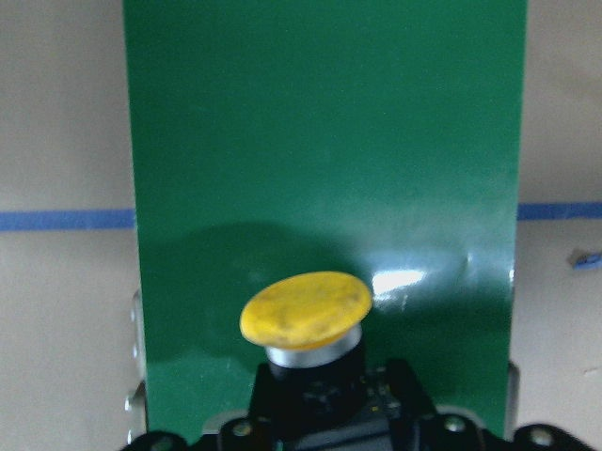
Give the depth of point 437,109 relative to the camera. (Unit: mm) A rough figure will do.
Approximately 162 millimetres.
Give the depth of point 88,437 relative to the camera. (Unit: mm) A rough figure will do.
Approximately 237 millimetres.
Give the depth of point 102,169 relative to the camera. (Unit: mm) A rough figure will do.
Approximately 219 millimetres.
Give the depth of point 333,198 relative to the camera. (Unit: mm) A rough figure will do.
Approximately 162 millimetres.
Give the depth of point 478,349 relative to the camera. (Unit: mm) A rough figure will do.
Approximately 178 millimetres.
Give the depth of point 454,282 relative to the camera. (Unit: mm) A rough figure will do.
Approximately 172 millimetres.
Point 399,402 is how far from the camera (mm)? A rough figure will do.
Point 399,402 sits about 132 millimetres away.
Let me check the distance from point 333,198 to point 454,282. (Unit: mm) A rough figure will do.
They're about 60 millimetres apart.
